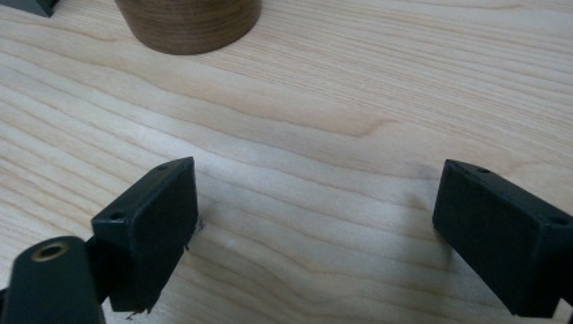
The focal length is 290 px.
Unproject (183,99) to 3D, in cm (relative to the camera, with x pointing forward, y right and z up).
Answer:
(12.5, -4.4, 2.7)

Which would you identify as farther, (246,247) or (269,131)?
(269,131)

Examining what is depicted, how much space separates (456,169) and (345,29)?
9.5cm

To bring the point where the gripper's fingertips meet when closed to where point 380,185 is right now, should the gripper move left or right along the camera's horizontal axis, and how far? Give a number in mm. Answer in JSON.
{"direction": "right", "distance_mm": 25}

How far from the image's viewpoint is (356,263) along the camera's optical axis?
0.09 m

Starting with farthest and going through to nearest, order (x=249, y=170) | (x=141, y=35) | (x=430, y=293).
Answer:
(x=141, y=35) → (x=249, y=170) → (x=430, y=293)

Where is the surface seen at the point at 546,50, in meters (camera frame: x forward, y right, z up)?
(0.135, 0.121, 0.052)

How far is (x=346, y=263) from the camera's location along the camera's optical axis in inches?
3.67

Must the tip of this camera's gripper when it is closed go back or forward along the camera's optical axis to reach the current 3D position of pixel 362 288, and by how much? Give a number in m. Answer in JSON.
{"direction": "back", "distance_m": 0.023}

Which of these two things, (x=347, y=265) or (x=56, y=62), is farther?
(x=56, y=62)

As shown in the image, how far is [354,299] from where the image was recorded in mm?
88

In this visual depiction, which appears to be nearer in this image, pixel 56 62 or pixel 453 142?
pixel 453 142

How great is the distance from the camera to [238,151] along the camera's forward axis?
0.11m

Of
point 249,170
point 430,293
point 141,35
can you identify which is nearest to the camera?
point 430,293

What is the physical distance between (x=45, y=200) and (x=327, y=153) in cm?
10.4

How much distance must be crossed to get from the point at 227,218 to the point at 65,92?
95mm

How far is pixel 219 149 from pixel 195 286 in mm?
49

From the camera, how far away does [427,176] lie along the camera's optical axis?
0.11 meters

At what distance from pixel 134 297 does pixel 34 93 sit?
0.12 metres

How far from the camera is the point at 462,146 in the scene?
0.11 m

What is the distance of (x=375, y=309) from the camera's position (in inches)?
3.42

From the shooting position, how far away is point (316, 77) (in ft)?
0.42

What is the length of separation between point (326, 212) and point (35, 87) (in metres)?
0.14

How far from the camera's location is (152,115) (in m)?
0.12

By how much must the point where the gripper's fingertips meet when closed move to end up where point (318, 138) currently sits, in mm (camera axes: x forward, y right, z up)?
(3, 4, 16)

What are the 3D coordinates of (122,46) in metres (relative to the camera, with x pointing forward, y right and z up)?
(0.140, -0.079, 0.055)

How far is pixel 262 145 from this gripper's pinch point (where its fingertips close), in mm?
22
